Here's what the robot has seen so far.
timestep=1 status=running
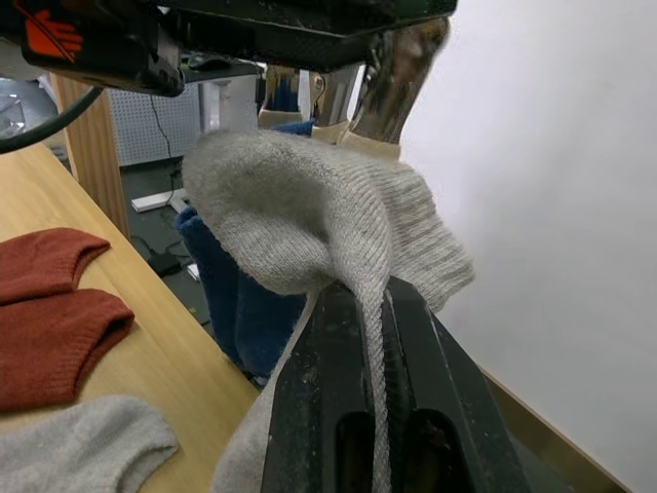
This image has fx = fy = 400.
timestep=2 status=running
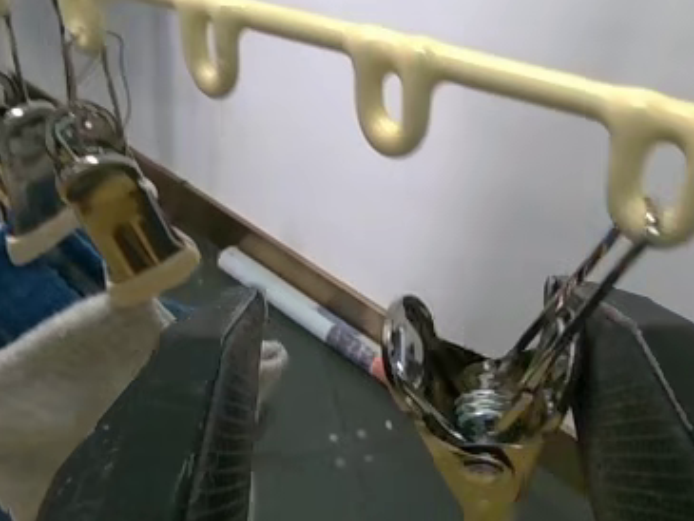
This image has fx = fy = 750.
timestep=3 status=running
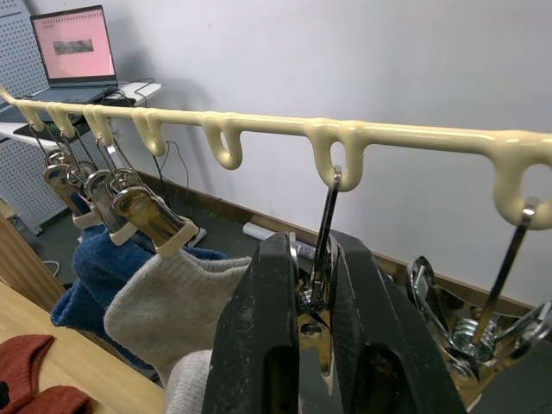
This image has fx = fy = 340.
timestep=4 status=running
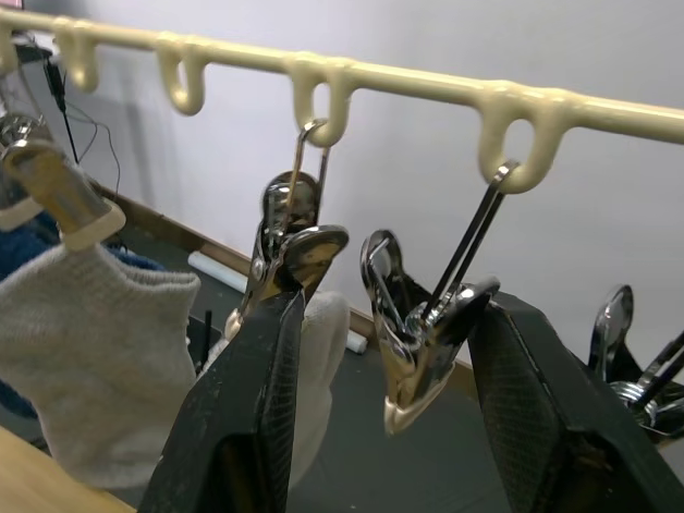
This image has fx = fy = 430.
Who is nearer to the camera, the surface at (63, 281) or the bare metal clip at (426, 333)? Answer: the bare metal clip at (426, 333)
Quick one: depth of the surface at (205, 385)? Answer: 0.068 m
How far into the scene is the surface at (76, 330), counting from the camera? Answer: 0.188 m
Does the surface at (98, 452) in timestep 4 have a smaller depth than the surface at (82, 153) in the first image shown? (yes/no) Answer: yes
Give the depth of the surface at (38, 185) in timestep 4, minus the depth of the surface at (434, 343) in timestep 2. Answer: 0.037 m
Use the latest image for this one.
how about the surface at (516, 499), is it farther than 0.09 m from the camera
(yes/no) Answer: no
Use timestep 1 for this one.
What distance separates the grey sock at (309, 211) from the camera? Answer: 0.097 m
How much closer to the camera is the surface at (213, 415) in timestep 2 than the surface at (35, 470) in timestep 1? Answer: 0.142 m
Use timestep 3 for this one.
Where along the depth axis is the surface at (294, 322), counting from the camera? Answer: 0.064 m
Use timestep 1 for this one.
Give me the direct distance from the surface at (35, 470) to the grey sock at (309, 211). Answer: 0.233 m
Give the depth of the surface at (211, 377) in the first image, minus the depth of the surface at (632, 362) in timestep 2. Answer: 0.194 m
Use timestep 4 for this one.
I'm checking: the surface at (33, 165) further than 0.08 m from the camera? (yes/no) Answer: yes
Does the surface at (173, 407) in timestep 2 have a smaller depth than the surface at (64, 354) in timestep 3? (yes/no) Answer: yes
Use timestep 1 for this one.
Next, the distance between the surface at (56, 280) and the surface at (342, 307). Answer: 0.322 m
